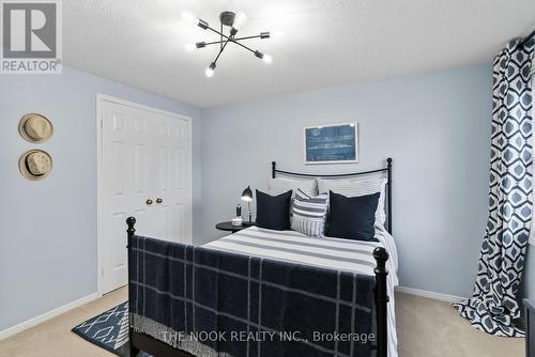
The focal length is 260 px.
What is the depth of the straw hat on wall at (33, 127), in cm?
222.0
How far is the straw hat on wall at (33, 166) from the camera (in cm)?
222.7
